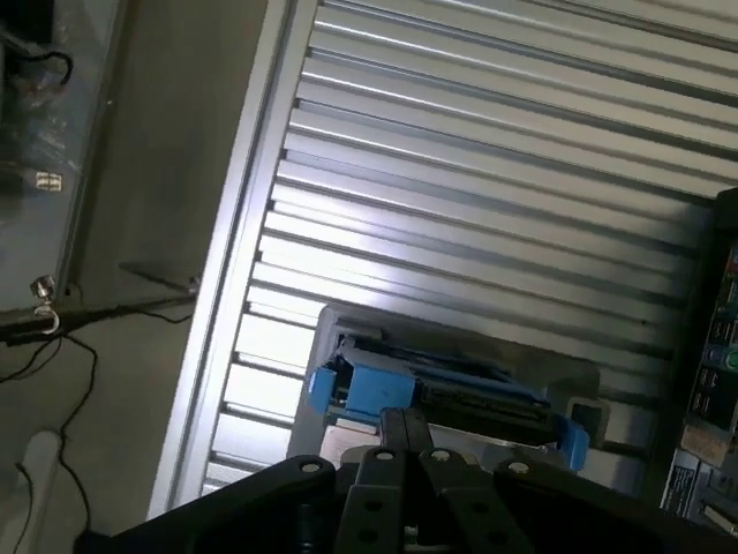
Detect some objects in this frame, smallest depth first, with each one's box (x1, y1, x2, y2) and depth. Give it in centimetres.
- black cable: [13, 51, 74, 87], 101.5 cm
- white power strip: [0, 431, 61, 554], 118.8 cm

